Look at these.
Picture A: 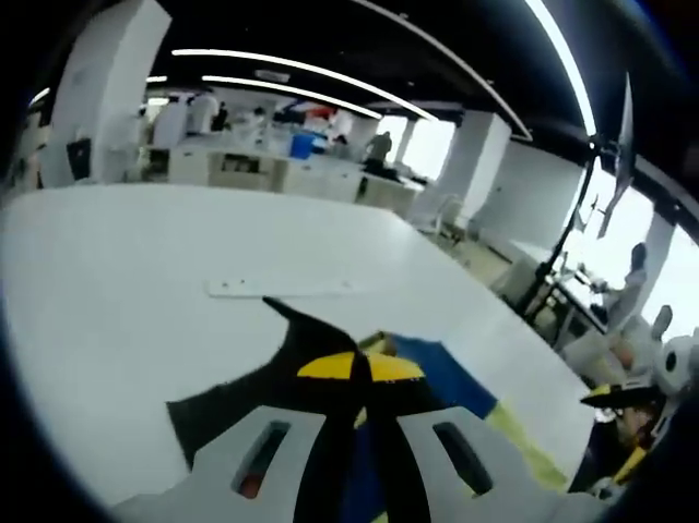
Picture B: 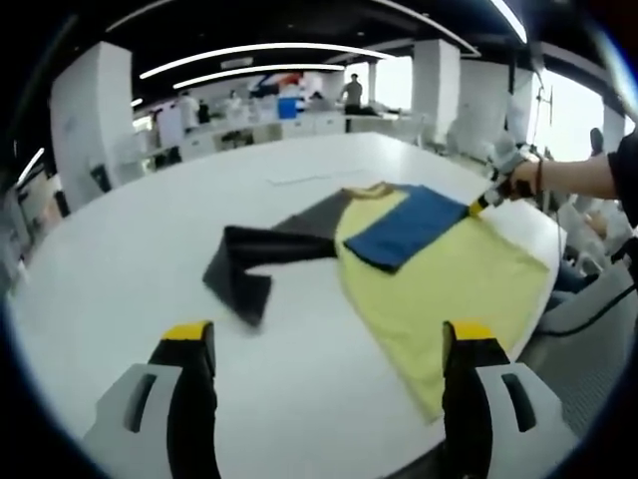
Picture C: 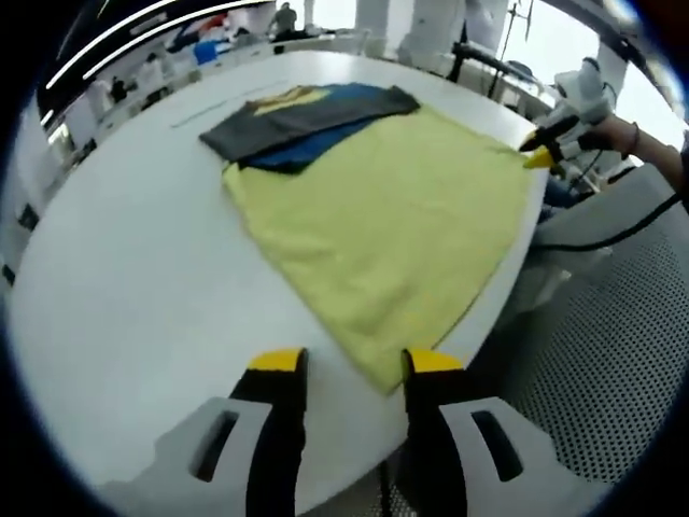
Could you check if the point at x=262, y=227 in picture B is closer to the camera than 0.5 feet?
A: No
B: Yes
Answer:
A
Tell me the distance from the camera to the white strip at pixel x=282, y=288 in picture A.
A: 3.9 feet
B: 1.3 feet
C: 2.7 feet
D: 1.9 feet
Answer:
B
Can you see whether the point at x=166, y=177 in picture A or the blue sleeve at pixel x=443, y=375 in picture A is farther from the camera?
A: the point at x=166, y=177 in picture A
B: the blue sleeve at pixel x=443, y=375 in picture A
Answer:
A
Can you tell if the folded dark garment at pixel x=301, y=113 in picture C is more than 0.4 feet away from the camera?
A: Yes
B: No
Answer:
A
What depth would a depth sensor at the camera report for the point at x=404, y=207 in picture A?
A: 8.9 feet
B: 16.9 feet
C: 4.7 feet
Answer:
A
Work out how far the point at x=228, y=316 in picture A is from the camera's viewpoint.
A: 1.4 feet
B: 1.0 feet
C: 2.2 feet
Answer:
B
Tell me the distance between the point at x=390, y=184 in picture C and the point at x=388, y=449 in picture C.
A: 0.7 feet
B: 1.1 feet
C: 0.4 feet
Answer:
A
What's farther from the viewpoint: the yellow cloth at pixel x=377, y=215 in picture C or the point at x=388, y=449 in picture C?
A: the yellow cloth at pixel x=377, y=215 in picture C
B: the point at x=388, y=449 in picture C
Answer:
A
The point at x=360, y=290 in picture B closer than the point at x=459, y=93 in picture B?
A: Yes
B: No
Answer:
A
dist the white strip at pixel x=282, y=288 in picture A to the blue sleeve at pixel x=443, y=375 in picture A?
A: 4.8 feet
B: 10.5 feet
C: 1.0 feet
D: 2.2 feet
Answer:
C
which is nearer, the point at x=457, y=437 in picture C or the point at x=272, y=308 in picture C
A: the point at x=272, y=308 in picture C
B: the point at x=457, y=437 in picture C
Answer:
B
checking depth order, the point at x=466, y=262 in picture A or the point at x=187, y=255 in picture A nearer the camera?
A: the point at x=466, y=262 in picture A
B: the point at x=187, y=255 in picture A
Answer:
B
